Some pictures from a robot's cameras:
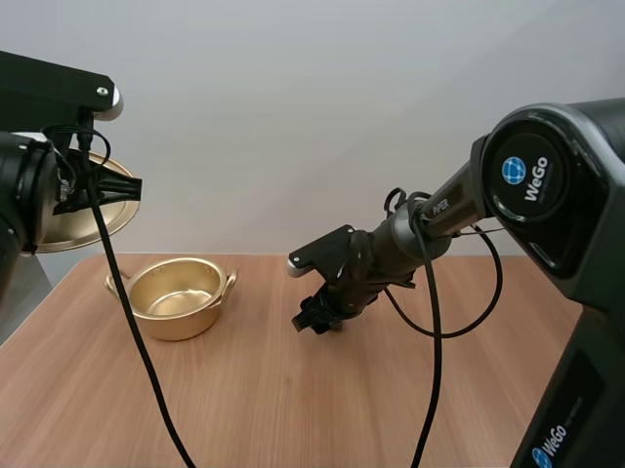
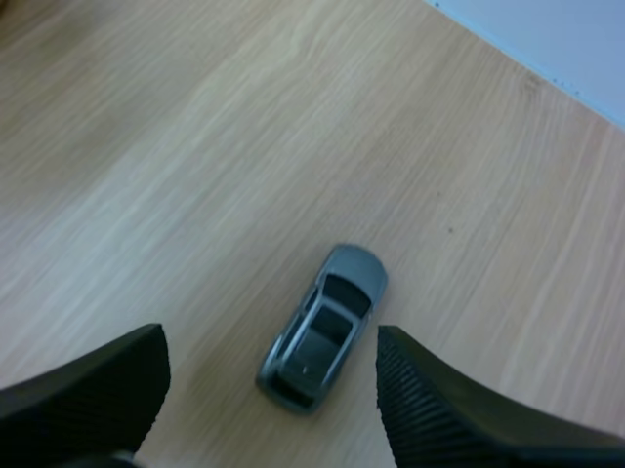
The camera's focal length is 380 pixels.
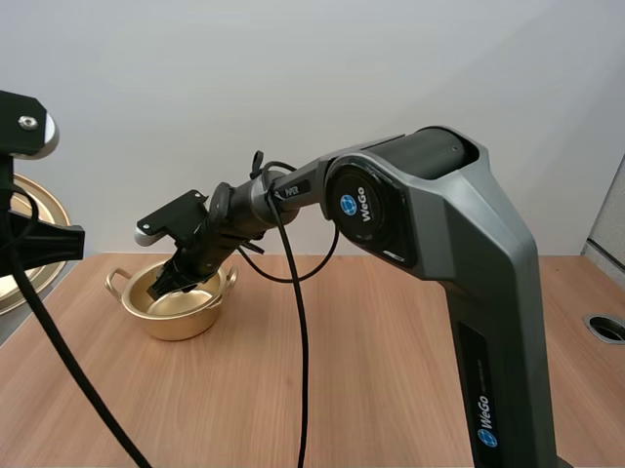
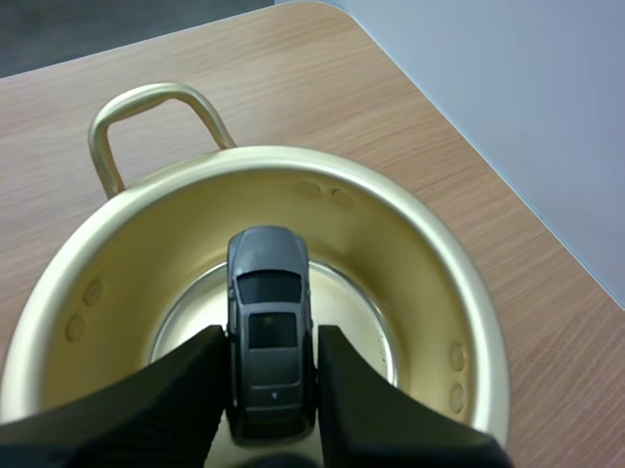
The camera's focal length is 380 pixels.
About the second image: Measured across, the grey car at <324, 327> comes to 0.024 meters.
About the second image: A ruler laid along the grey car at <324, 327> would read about 0.066 meters.
